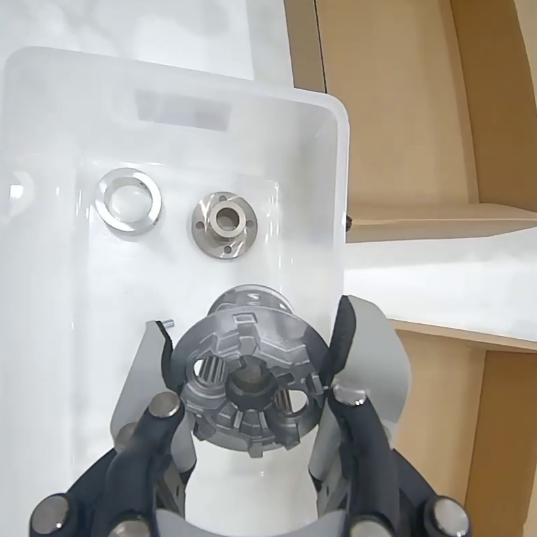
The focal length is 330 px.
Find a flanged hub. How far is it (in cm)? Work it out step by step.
Location: (226, 220)
Endpoints: (224, 191), (224, 259)
Size in the image = 259 - 191 = 68 px
Physical size ≈ 5.9 cm
Distance from the camera = focal length × physical size / size in the image = 330 × 5.9 / 68 = 28.6 cm
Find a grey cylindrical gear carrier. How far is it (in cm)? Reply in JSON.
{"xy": [251, 384], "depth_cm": 11.6}
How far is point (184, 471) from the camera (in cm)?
9.3
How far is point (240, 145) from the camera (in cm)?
24.9
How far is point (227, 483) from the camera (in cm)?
28.4
